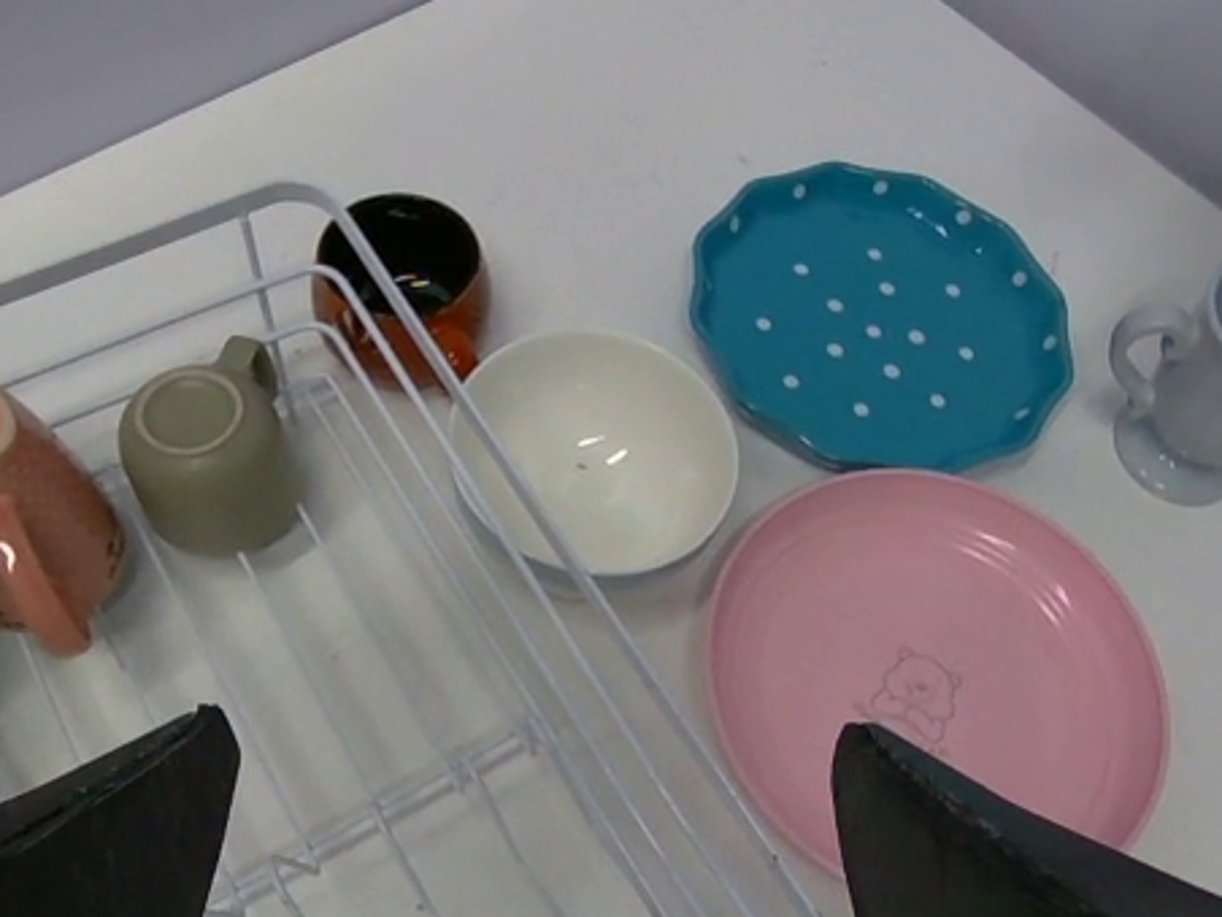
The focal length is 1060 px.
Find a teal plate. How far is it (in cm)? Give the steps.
Location: (880, 320)
Edges: (690, 311), (1066, 321)
Size in the image = sqrt((1066 - 690)^2 + (321 - 311)^2) = 376 px
Actual size: about 19.3 cm
Depth = focal length * actual size / size in the image = 1060 * 19.3 / 376 = 54.4 cm
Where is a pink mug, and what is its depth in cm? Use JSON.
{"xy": [9, 518], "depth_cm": 35.2}
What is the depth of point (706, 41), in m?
0.633
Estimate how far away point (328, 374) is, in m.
0.503
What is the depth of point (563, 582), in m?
0.425
